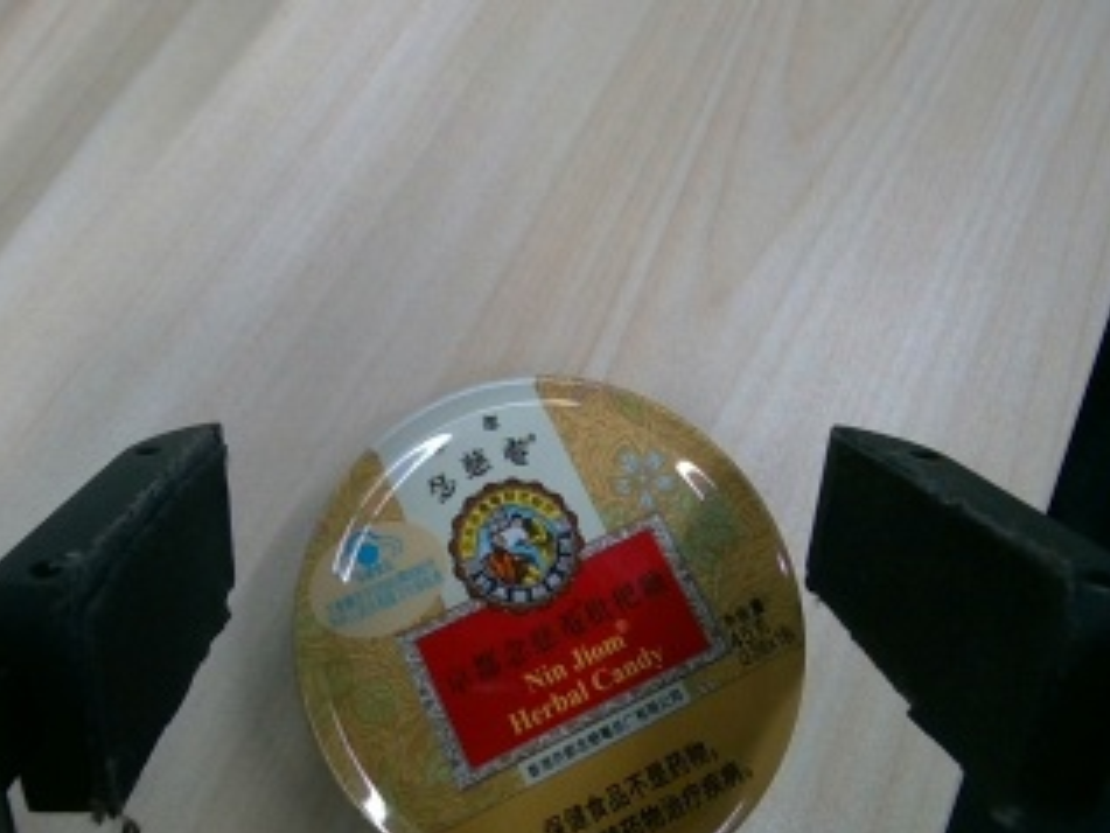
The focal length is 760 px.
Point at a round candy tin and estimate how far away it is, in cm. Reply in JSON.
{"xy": [551, 631], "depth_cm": 10.3}
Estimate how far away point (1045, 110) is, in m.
0.15
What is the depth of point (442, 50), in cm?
15.1
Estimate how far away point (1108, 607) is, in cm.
6.1
